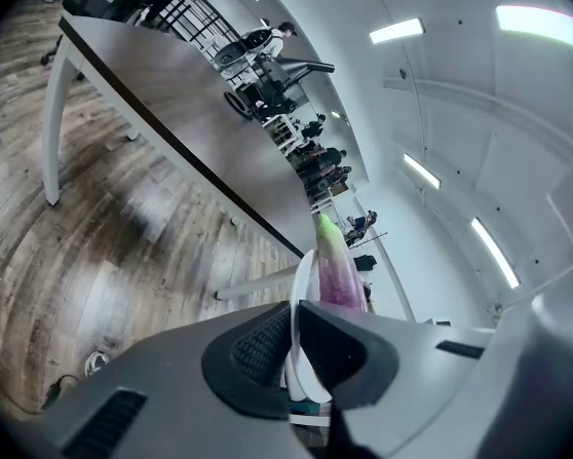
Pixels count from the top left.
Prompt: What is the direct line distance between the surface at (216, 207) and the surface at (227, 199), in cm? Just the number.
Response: 108.1

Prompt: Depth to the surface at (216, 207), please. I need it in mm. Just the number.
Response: 1320

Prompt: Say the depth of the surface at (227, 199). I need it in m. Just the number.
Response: 0.362

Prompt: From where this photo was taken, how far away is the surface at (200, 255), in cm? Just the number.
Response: 100.7

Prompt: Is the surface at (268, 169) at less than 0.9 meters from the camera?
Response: Yes

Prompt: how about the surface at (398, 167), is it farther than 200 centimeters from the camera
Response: Yes

